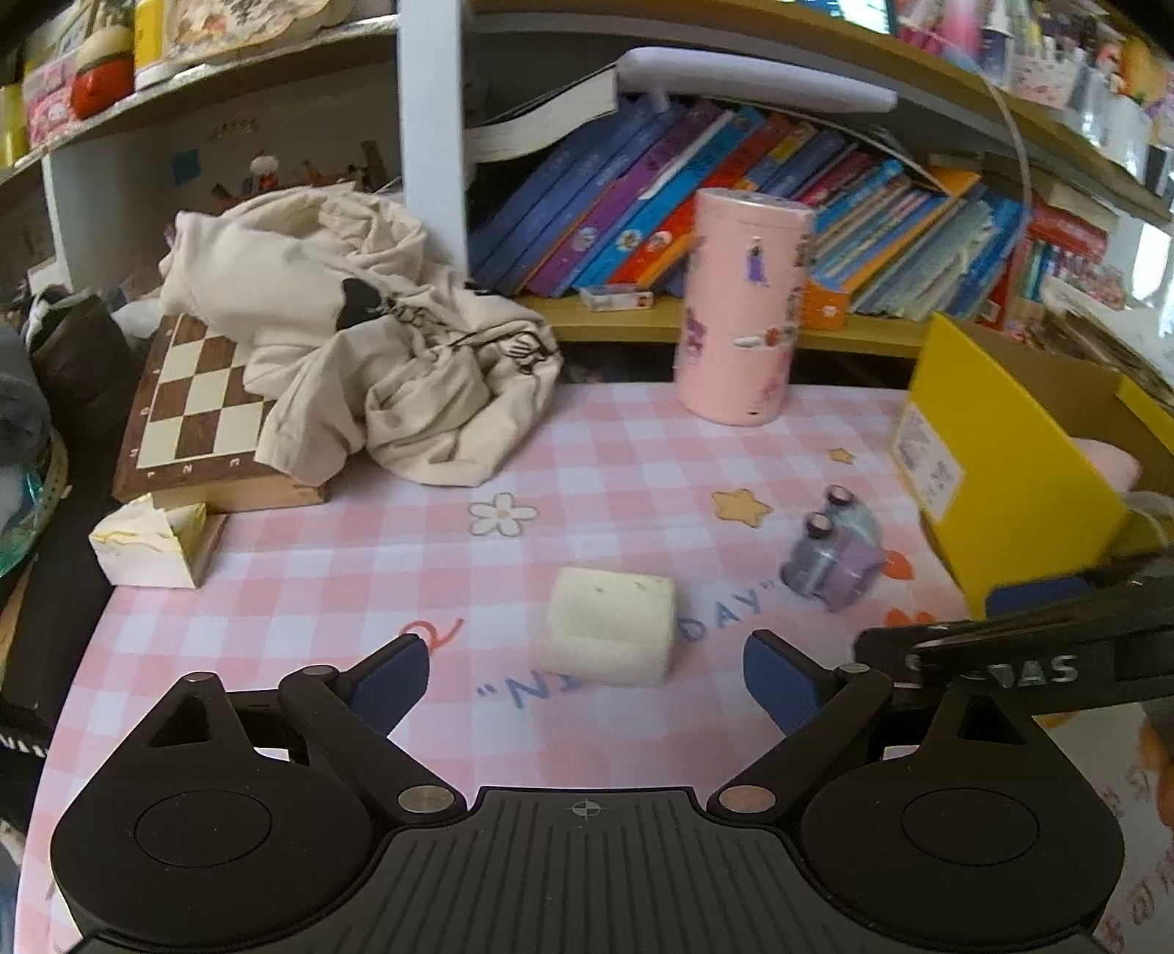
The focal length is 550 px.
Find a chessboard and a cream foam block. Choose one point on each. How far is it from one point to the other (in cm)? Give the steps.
Chessboard: at (199, 412), depth ~ 27.5 cm
Cream foam block: at (610, 635), depth ~ 21.6 cm
Offset in the image plane ~ 27.5 cm
Depth offset = 27.5 - 21.6 = 5.9 cm
Distance = sqrt(offset in the image plane**2 + depth offset**2) = sqrt(27.5**2 + 5.9**2) = 28.1 cm
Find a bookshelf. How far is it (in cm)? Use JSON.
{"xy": [612, 319], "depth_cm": 43.8}
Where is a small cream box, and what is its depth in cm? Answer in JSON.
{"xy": [151, 544], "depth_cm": 23.3}
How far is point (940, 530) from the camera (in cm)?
29.9
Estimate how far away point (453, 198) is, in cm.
32.6
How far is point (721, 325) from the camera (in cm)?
35.0
